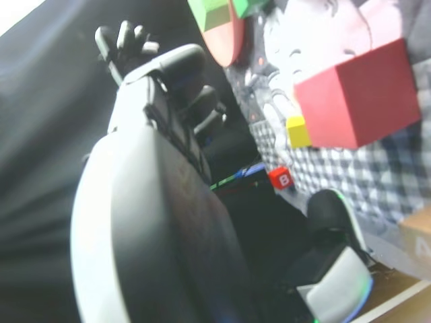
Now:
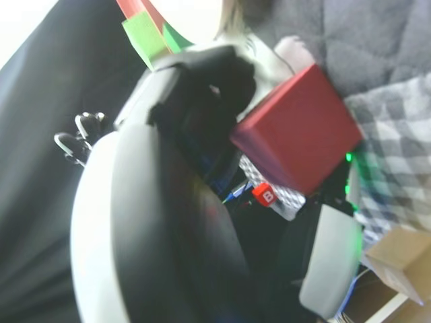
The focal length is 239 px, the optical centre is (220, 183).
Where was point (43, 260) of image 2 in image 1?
[43, 205]
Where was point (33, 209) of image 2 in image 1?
[41, 153]
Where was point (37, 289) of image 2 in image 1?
[34, 231]
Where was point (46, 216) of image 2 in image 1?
[53, 162]
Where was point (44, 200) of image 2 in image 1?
[53, 147]
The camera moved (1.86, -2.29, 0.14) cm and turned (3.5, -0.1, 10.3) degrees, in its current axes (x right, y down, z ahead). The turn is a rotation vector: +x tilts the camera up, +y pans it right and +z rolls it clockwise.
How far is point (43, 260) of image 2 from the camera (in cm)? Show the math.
Same point in image 1: (43, 205)
Lens distortion: too large to triangulate
Depth by eye ~ 57.0 cm
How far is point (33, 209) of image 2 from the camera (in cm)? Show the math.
Same point in image 1: (41, 153)
Lens distortion: too large to triangulate
Depth by eye ~ 55.5 cm
